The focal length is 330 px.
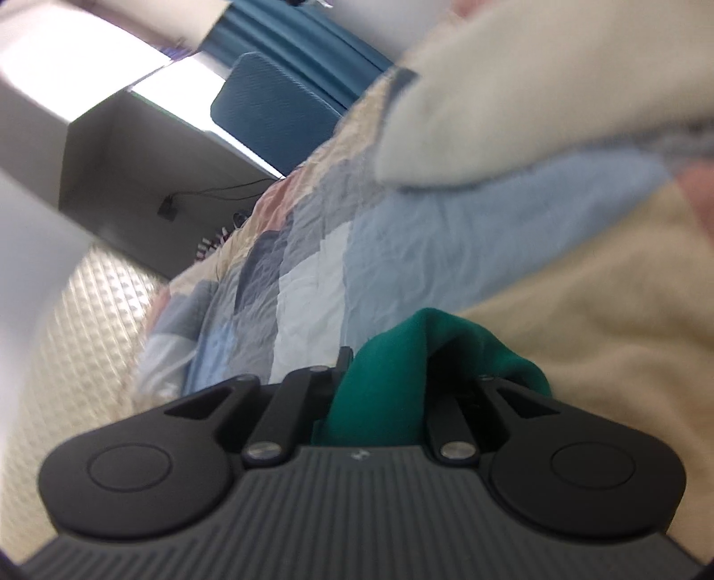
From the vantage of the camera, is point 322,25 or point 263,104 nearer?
point 263,104

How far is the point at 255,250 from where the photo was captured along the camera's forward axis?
67.4 centimetres

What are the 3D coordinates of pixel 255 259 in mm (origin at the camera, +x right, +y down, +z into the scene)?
(-231, -40, 670)

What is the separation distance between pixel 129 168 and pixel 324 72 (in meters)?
1.333

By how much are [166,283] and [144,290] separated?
0.371ft

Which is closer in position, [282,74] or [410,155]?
[410,155]

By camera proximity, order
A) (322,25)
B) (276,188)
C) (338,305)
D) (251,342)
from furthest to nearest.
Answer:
(322,25) > (276,188) > (251,342) > (338,305)

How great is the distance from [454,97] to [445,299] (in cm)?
17.7

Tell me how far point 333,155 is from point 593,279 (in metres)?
0.539

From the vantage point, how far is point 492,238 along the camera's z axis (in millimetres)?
195

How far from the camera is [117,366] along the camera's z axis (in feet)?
2.972

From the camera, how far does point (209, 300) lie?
0.791 m

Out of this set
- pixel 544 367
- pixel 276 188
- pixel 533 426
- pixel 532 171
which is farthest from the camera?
pixel 276 188

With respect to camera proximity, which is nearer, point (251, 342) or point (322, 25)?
point (251, 342)

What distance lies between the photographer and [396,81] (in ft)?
1.205

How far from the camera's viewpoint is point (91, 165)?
106.0cm

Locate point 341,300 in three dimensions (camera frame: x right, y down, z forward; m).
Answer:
(-0.023, 0.022, 0.331)

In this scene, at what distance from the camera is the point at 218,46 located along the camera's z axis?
1611 millimetres

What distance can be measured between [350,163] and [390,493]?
50.4cm

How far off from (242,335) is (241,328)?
2.5 centimetres

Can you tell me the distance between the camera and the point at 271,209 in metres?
0.735

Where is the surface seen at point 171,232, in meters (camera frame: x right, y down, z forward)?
(-0.944, -0.226, 1.408)

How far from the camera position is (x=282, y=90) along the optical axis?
1152 mm
